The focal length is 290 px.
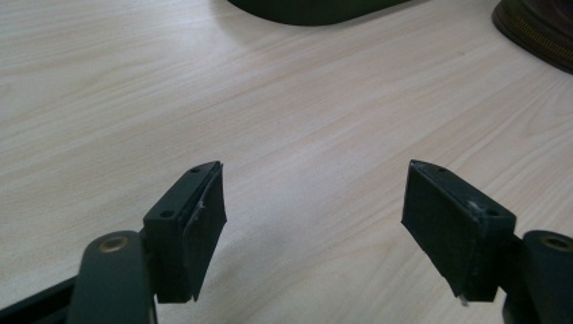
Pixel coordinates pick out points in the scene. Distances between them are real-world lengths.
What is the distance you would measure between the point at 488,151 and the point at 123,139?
0.221 m

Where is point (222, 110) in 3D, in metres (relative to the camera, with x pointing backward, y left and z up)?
(-0.175, 0.038, 0.031)

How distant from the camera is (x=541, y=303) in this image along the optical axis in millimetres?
52

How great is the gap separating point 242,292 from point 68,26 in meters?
0.201

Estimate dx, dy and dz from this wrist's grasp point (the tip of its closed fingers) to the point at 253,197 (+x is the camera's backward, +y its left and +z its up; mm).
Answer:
(-38, 27, -12)

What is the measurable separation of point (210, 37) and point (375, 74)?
12.0 cm

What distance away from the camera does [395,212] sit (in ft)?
0.516

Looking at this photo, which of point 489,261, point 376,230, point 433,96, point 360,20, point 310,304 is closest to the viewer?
point 489,261

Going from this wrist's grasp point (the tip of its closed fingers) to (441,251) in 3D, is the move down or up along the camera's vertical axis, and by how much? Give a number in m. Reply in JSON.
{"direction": "down", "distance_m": 0.019}

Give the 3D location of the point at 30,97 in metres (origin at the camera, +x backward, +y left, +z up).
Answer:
(-0.160, 0.140, 0.035)

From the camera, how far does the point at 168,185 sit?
0.481 feet

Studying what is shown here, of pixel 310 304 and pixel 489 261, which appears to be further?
pixel 310 304

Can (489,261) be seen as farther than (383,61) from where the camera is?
No

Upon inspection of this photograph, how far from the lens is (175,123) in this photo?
165 mm

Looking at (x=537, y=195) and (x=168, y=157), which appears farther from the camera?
(x=537, y=195)

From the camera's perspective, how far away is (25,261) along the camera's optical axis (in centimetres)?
12.1

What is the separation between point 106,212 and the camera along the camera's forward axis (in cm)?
13.6

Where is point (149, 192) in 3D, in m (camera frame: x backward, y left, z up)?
(-0.143, 0.067, -0.015)

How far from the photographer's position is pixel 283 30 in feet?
0.721

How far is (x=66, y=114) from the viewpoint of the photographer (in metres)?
0.158

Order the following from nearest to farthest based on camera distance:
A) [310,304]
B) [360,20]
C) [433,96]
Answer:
[310,304] < [433,96] < [360,20]

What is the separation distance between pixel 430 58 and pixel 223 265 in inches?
8.46

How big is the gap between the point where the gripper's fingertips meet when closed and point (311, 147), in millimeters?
60

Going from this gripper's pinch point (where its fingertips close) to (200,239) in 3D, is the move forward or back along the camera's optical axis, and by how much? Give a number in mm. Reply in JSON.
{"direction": "back", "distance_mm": 34}

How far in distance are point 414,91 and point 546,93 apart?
0.116 meters

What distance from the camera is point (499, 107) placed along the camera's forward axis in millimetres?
212
